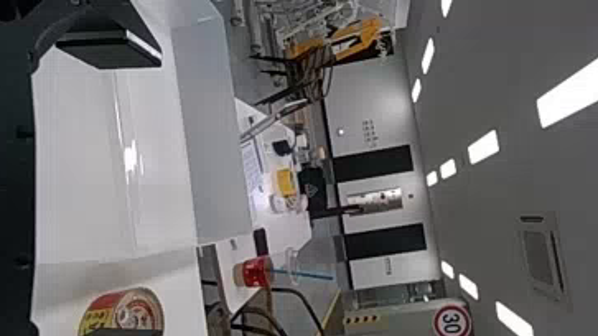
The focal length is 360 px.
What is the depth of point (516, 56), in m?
3.482
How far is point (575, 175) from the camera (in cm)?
283.9
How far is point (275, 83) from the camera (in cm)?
468.4
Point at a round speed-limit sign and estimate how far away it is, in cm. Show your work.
Location: (452, 318)
Edge pixels: (434, 324), (470, 324)
Size in the image = 470 − 434 = 36 px
Physical size ≈ 42.7 cm
Distance = focal length × physical size ÷ size in the image = 360 × 42.7 ÷ 36 = 427.0 cm
